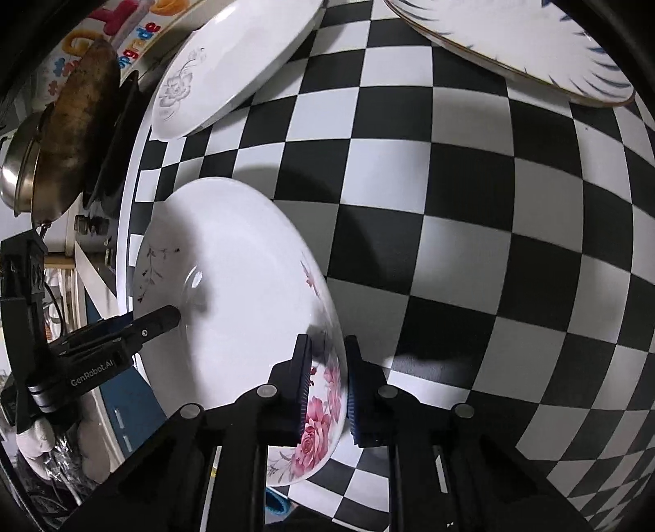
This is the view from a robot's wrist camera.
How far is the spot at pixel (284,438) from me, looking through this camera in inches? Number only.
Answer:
2.5
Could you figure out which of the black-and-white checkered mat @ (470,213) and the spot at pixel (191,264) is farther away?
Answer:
spot at pixel (191,264)
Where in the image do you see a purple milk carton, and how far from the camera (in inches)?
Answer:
Not in the image
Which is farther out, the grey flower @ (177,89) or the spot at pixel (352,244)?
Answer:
grey flower @ (177,89)
